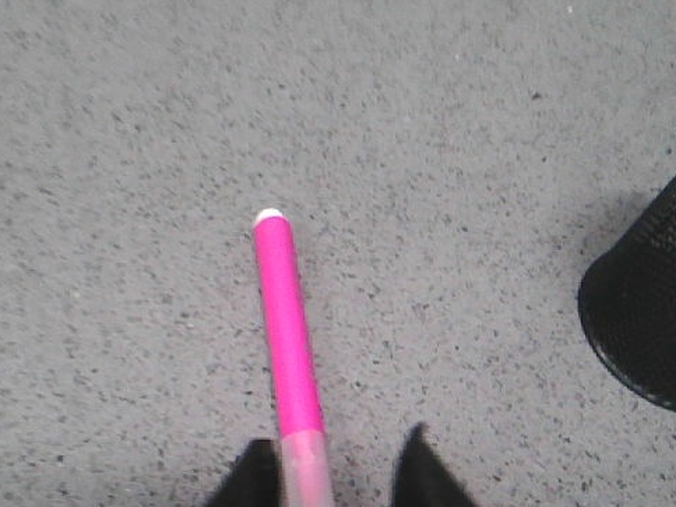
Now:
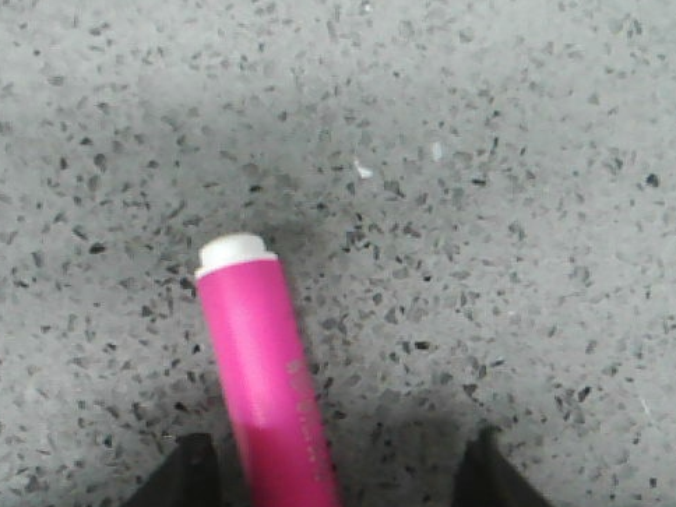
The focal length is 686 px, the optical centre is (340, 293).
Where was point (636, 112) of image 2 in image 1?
[457, 200]
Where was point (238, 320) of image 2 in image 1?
[271, 234]
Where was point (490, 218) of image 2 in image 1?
[392, 235]
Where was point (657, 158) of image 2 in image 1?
[466, 218]
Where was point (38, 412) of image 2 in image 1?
[174, 271]
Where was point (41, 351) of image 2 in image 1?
[179, 249]
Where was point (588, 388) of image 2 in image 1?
[429, 303]
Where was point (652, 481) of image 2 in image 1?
[457, 345]
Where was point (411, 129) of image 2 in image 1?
[355, 192]
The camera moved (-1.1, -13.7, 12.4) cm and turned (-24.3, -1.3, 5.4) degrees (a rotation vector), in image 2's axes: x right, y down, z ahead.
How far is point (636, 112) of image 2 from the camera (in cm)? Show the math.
Match in image 1: (457, 200)
Lens distortion: small
Corrected for the turn = (457, 200) rotated by (24.3, 1.3, -5.4) degrees = (469, -151)
Shift in y = -151 - 112 = -263 px
Pixels from centre = -151 - 293 = -444 px
Depth = (focal length × move down - pixels from centre × move ahead) / shift = (686 × (-13.7) - (-444) × 12.4) / (-263) = (-9398.2 - (-5505.6)) / (-263) = -3892.6 / (-263) = 14.8 cm
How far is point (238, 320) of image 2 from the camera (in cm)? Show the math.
Match in image 1: (271, 234)
Lens distortion: small
Corrected for the turn = (271, 234) rotated by (24.3, 1.3, -5.4) degrees = (257, -82)
Shift in y = -82 - 320 = -402 px
Pixels from centre = -82 - 293 = -375 px
Depth = (focal length × move down - pixels from centre × move ahead) / shift = (686 × (-13.7) - (-375) × 12.4) / (-402) = (-9398.2 - (-4650)) / (-402) = -4748.2 / (-402) = 11.8 cm
